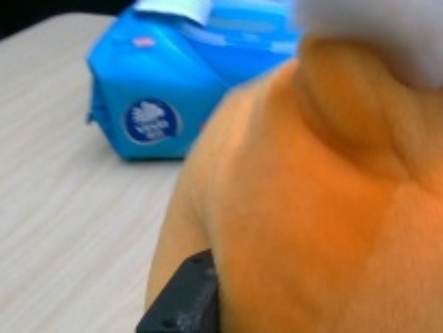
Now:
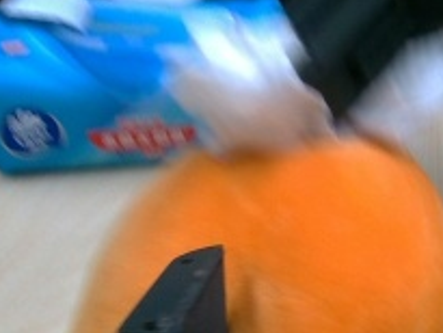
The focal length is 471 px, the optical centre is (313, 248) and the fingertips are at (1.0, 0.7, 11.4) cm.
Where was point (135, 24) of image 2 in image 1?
[252, 21]
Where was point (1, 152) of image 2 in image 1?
[124, 141]
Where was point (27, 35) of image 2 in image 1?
[155, 30]
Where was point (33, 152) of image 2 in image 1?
[152, 142]
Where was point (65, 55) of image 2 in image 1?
[188, 49]
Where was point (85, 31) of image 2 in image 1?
[206, 25]
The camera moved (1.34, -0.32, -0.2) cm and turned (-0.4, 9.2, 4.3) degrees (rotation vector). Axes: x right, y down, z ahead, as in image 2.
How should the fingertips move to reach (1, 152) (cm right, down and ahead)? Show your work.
In image 1: (124, 141)
Lens distortion: small, but the shift is too small to rely on once the turn is undone
Depth ~ 27.2 cm
Right of the camera ~ -18.3 cm
Down from the camera ~ -5.6 cm
Offset = (right, down, depth) - fingertips = (-18.3, -5.6, 27.2) - (1.0, 0.7, 11.4) = (-19.3, -6.3, 15.8) cm
Between the fingers? no
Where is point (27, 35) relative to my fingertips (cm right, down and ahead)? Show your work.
In image 1: (155, 30)
Lens distortion: small, but the shift is too small to rely on once the turn is undone
Depth ~ 26.2 cm
Right of the camera ~ -16.1 cm
Down from the camera ~ -12.0 cm
Offset = (right, down, depth) - fingertips = (-16.1, -12.0, 26.2) - (1.0, 0.7, 11.4) = (-17.1, -12.7, 14.8) cm
Between the fingers? no
